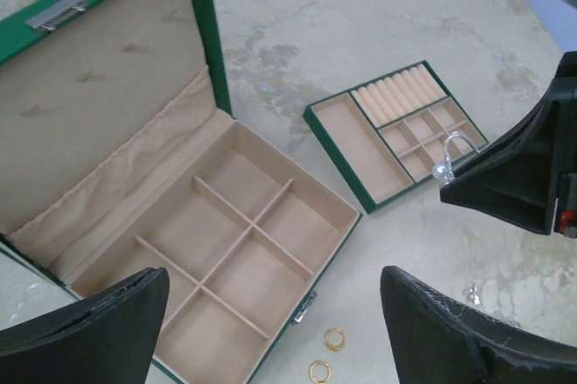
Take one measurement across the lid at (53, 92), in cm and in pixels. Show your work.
Actual size ≈ 11.1 cm
Endpoints: (1, 21), (103, 161)
Apparent size = sqrt((103 - 1)^2 + (161 - 21)^2) = 173 px
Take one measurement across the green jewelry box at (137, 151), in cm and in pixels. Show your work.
Actual size ≈ 24.2 cm
Endpoints: (49, 275), (218, 39)
Apparent size = sqrt((218 - 49)^2 + (275 - 39)^2) = 290 px
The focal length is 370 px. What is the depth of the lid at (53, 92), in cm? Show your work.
Depth = focal length * actual size / apparent size = 370 * 11.1 / 173 = 23.7 cm
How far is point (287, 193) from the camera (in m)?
0.434
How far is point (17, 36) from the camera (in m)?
0.188
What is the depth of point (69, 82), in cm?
23.1
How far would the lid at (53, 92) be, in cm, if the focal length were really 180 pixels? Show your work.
Depth = focal length * actual size / apparent size = 180 * 11.1 / 173 = 11.5 cm
